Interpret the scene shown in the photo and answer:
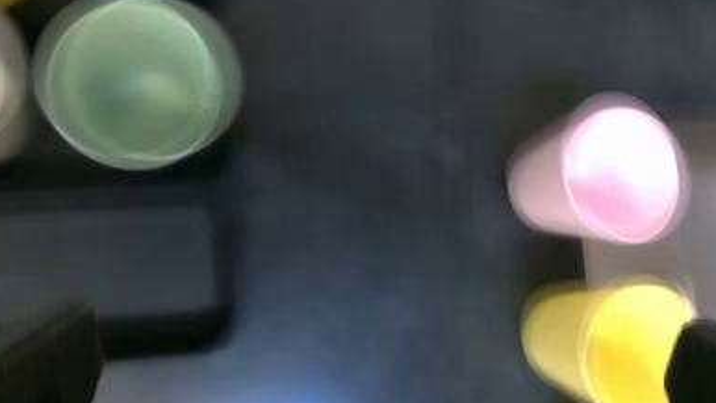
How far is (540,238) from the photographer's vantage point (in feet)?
1.383

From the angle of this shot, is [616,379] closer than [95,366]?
No

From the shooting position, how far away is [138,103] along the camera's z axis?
1.063ft

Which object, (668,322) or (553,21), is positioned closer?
(668,322)

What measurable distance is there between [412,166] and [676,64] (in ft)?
0.809

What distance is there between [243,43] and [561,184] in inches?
8.35

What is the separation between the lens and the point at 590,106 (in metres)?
0.447

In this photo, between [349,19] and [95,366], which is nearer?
[95,366]

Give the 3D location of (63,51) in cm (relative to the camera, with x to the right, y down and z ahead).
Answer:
(-13.6, -6.9, 27.1)

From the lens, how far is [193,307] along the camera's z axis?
351 mm

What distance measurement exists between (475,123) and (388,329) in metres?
0.152

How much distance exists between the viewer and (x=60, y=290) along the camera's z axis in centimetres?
33.2

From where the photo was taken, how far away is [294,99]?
0.382 meters

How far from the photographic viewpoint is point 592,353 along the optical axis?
339 mm

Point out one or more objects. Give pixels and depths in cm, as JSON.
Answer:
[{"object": "pale green cup", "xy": [134, 78], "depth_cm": 31.8}]

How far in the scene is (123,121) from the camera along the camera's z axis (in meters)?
0.318

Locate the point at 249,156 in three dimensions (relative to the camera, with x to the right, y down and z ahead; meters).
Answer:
(-0.067, -0.028, 0.370)

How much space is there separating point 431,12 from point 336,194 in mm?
149
